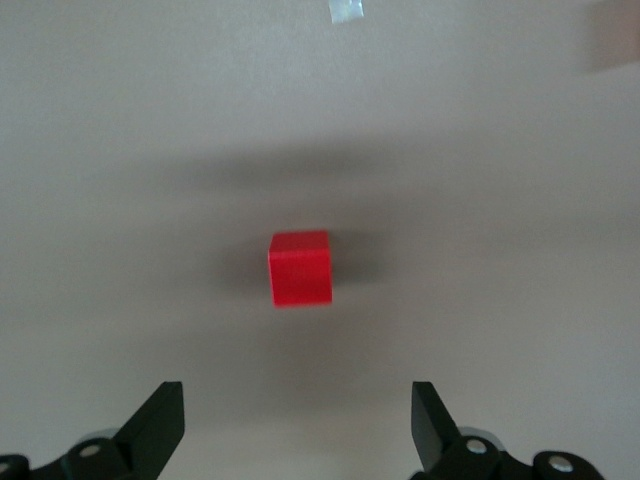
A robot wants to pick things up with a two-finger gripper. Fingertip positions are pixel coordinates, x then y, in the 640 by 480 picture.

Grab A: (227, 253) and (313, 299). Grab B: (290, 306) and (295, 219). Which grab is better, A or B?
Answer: B

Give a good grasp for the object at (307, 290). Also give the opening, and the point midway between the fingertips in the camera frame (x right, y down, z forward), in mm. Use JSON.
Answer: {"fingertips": [[260, 266], [342, 262]], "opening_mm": 70, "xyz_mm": [-19, 17, 334]}

